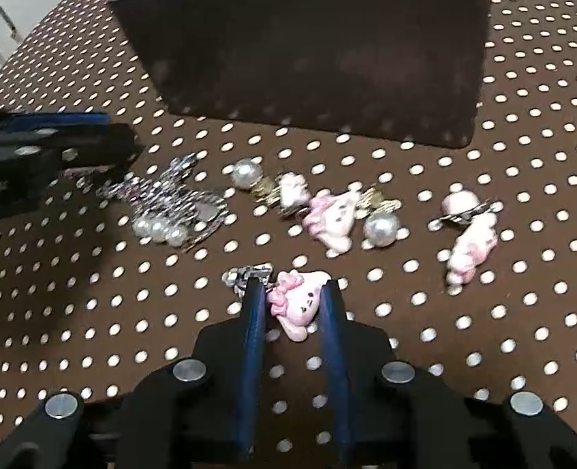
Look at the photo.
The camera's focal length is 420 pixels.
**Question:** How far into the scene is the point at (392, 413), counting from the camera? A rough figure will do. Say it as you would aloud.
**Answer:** seven centimetres

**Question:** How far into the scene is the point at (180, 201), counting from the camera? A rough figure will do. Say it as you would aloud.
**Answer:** sixteen centimetres

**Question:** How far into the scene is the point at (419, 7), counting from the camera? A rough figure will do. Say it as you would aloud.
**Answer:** ten centimetres

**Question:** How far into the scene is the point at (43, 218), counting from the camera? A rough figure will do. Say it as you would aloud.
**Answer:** eighteen centimetres

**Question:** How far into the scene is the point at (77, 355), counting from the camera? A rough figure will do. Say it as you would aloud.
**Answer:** fourteen centimetres

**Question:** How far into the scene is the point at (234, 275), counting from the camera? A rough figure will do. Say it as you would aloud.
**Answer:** fifteen centimetres

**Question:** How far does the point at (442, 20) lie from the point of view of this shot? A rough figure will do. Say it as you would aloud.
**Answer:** ten centimetres

